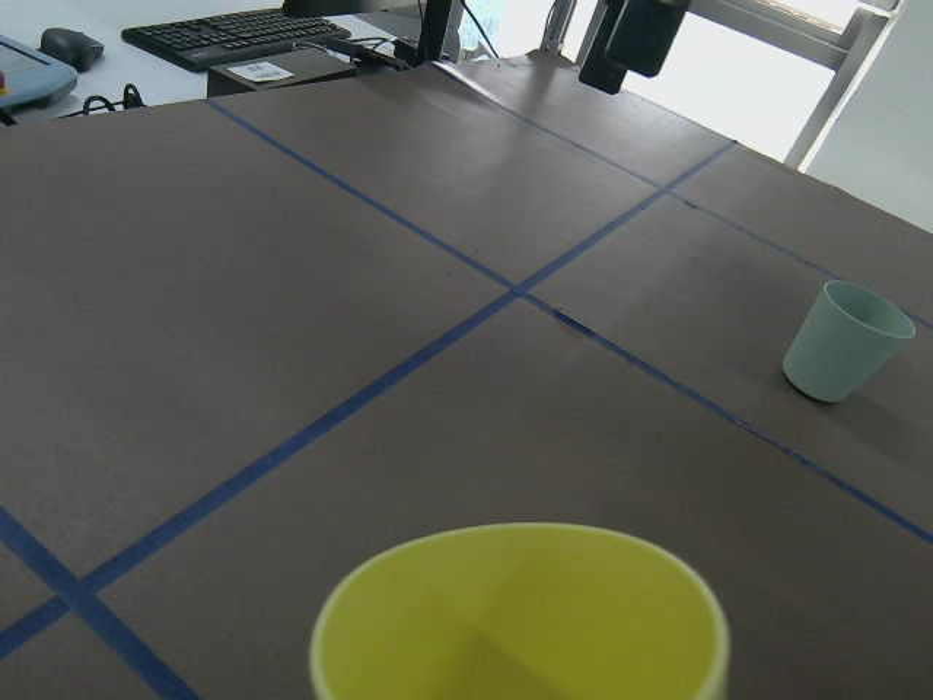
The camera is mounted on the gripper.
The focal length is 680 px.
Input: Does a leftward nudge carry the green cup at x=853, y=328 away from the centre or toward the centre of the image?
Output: toward the centre
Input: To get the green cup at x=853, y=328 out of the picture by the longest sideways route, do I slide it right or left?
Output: left
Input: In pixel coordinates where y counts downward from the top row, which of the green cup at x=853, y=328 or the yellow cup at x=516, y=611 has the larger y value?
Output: the yellow cup
